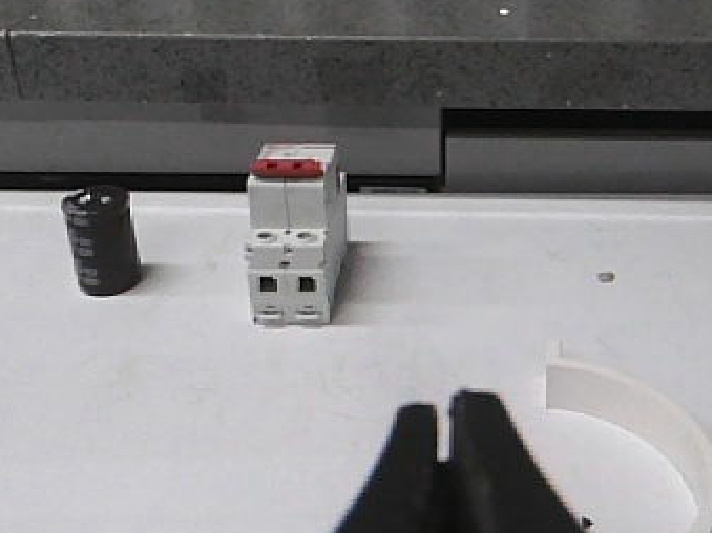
[request] Give me the depth of the spot at (309, 175).
[reply] 46.5 centimetres
[request] In this picture, how far from the camera is the spot at (152, 466)?
[reply] 40.5 centimetres
[request] What's the range from the camera to the spot at (496, 332)?
[reply] 46.8 centimetres
[request] What depth would a depth sensor at the camera report for the spot at (175, 410)?
[reply] 43.3 centimetres
[request] what depth is the spot at (15, 393) at
[reply] 45.1 centimetres
[request] Find the depth of the spot at (536, 271).
[reply] 51.2 centimetres
[request] The spot at (654, 286) — depth?
[reply] 49.5 centimetres
